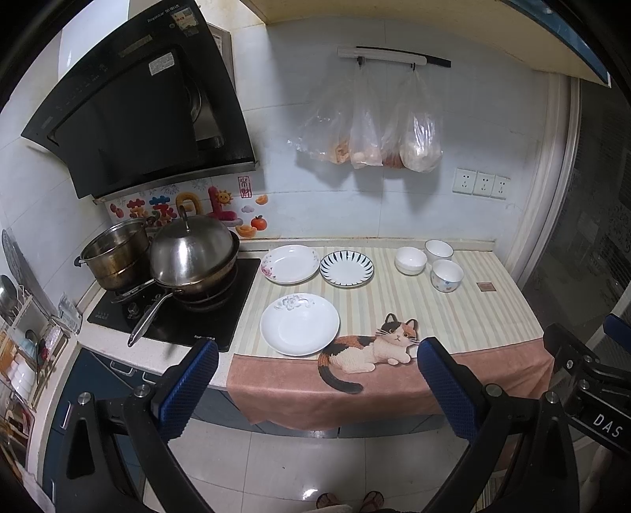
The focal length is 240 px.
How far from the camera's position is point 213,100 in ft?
1.55

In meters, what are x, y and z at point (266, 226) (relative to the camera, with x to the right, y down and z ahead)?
(-0.197, -0.157, 0.907)

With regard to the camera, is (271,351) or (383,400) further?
(271,351)

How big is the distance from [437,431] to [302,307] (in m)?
1.06

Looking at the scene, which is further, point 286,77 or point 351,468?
point 351,468

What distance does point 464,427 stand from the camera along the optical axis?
0.06 m

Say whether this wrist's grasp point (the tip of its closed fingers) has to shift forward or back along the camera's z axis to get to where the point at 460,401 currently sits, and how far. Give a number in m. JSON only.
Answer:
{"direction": "back", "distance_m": 0.061}

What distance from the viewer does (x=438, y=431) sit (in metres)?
0.97

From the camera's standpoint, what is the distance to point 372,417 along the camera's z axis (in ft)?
1.82

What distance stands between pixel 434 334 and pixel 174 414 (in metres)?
0.67

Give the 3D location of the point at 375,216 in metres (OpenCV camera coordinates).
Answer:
(0.212, -0.186, 0.857)

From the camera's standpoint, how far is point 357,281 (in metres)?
0.79

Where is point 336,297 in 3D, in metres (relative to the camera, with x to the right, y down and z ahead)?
(0.059, 0.092, 0.740)

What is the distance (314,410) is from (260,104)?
878mm

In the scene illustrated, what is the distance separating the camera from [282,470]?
2.894 ft

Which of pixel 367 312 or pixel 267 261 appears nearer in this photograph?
pixel 367 312

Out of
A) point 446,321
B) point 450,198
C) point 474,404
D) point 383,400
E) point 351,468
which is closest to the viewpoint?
point 474,404

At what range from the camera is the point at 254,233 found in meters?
0.93

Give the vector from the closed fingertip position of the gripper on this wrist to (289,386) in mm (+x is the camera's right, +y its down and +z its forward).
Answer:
(-67, 243, 389)

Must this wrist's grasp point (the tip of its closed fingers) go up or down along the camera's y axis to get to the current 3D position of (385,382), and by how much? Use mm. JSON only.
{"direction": "down", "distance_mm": 238}

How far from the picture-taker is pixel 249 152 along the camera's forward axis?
0.64 m

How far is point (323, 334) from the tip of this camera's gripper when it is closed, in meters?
0.53

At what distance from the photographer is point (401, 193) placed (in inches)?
31.02

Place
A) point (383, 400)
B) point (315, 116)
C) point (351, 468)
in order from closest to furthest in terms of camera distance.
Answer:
point (383, 400), point (315, 116), point (351, 468)

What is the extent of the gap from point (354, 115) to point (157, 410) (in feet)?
2.32

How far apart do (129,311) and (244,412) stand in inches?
20.53

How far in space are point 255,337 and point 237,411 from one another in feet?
1.34
